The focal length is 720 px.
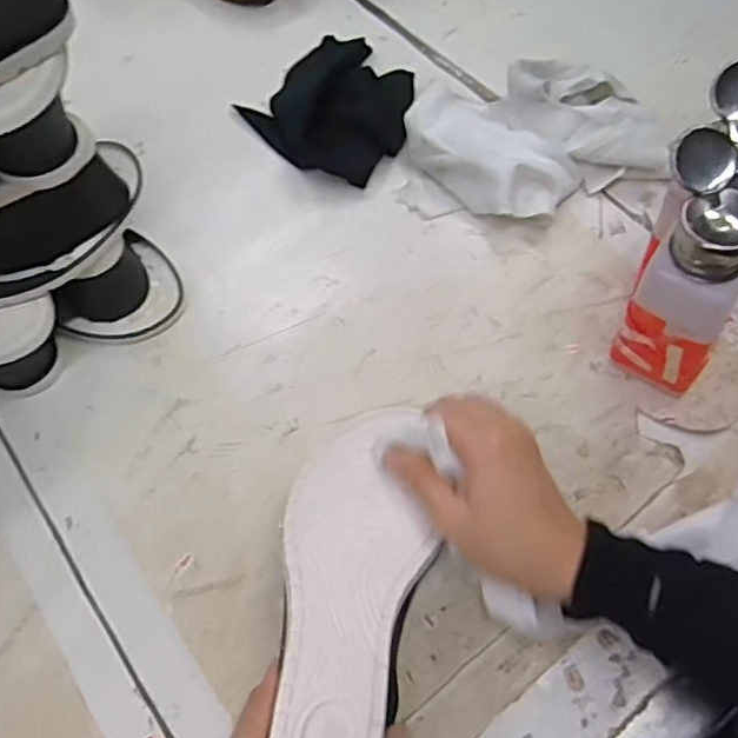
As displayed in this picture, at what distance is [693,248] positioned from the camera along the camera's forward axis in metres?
0.350

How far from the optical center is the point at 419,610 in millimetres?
402

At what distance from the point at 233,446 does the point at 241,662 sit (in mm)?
128

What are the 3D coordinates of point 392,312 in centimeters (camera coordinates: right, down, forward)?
(1.7, -3.9, 49.6)

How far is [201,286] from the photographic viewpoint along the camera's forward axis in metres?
0.526

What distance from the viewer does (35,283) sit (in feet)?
1.476

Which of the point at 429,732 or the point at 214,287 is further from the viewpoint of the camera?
the point at 214,287

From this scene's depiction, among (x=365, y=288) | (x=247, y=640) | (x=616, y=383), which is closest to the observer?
(x=247, y=640)

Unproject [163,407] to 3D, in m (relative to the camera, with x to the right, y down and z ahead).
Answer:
(-0.133, 0.025, 0.483)

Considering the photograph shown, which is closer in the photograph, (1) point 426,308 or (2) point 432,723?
(2) point 432,723

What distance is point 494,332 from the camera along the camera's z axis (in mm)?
480

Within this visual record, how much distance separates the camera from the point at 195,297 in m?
0.521

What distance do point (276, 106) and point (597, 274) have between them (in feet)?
0.963

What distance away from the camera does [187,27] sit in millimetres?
655

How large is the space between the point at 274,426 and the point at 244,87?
12.25 inches

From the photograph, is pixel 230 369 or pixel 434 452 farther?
pixel 230 369

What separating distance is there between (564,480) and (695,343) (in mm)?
112

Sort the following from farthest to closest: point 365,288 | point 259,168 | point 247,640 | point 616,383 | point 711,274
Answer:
1. point 259,168
2. point 365,288
3. point 616,383
4. point 247,640
5. point 711,274

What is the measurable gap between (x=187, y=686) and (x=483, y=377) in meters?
0.249

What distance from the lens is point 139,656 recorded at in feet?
1.346

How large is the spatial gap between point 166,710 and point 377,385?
220mm

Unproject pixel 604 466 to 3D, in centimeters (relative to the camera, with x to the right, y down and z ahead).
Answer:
(14.5, 6.0, 42.8)

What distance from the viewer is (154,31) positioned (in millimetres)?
657
